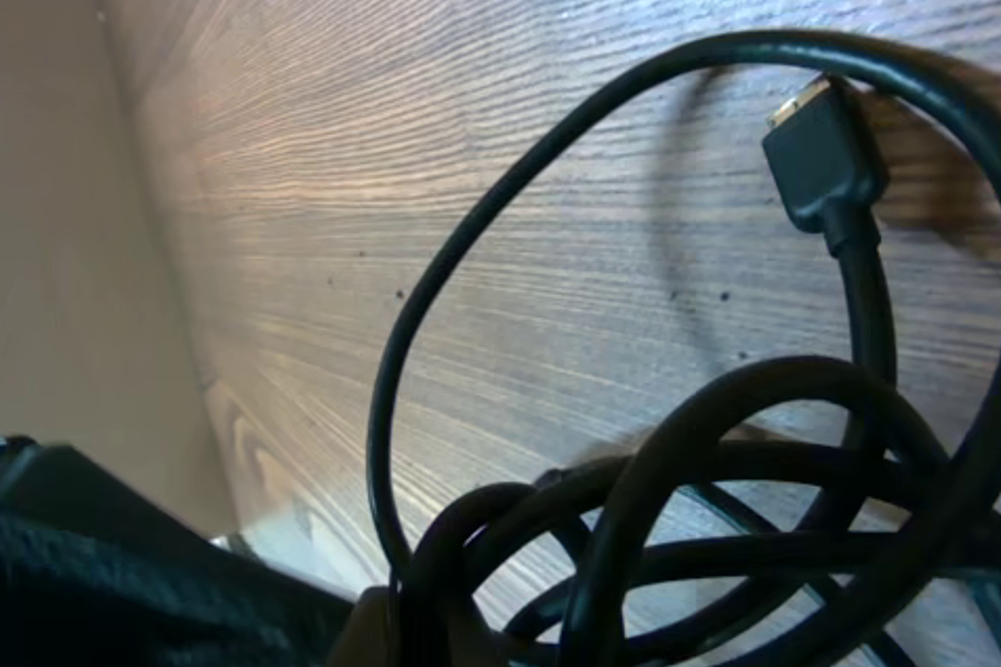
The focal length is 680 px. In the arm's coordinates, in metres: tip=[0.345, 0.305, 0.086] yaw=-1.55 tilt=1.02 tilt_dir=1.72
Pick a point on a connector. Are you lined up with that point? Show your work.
Connector: at (827, 163)
Where the gripper would land if lowered vertically: (819, 414)
Gap right in the image ≈ -0.008 m
Gap up in the image ≈ 0.050 m
Image right, in the arm's axes = (cos(yaw), sin(yaw)) = (cos(-1.55), sin(-1.55)) = (0.021, -1.000)
Image up, in the arm's axes = (-sin(yaw), cos(yaw)) = (1.000, 0.021)
Move = gap right * image right + gap up * image up = -0.008 * (0.021, -1.000) + 0.050 * (1.000, 0.021) = (0.050, 0.009) m
Target = tip + move = (0.345, 0.305) + (0.050, 0.009) = (0.395, 0.314) m
Length of the move = sqrt(0.050^2 + 0.009^2) = 0.051 m
Lined up (within 0.02 m)? 0.051 >= 0.02, so no
